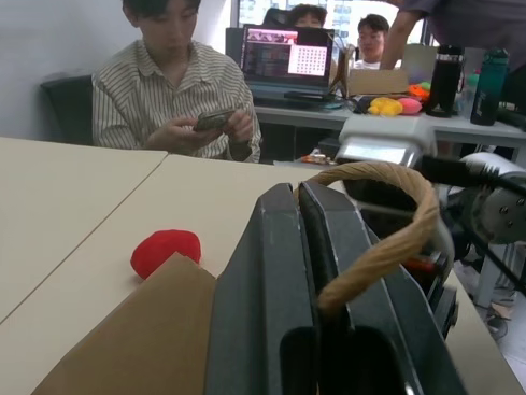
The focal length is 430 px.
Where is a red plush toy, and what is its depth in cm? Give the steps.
Position in the image: (150, 254)
Edge pixels: (130, 261), (199, 241)
Apparent size = √((199 - 130)² + (261 - 241)²) = 72 px
Actual size ≈ 7.2 cm
Depth = focal length · actual size / apparent size = 430 · 7.2 / 72 = 43.0 cm
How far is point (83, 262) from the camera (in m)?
0.45
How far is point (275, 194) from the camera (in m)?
0.09
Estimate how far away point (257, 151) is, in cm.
111.3
